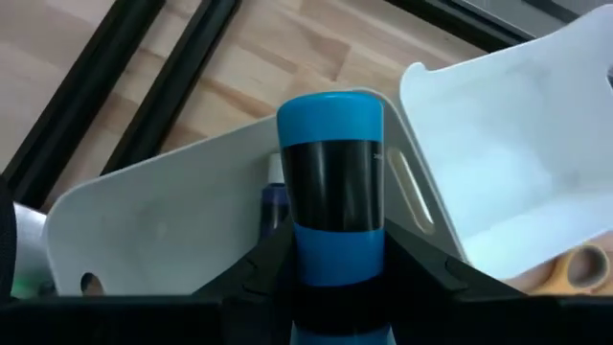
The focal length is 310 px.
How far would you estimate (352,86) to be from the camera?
0.268 m

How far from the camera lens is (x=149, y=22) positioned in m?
0.242

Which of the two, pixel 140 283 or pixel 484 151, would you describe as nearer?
pixel 140 283

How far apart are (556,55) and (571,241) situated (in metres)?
0.177

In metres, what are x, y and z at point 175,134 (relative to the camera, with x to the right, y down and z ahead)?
(-0.105, -0.032, 0.243)

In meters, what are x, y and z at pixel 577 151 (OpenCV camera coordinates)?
(0.240, -0.021, 0.275)

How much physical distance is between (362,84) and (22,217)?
26.6 cm

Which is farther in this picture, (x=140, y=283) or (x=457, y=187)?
(x=457, y=187)

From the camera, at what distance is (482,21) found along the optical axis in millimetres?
285

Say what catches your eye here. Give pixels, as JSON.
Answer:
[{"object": "black band", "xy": [331, 182]}]

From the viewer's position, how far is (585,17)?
0.221 meters

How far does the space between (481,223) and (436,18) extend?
0.621ft

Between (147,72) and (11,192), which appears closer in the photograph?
(11,192)

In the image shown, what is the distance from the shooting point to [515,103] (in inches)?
11.09

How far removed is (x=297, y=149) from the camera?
81 millimetres

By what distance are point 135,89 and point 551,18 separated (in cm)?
38.9

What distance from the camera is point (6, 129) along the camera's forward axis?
226mm

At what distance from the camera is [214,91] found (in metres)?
0.252
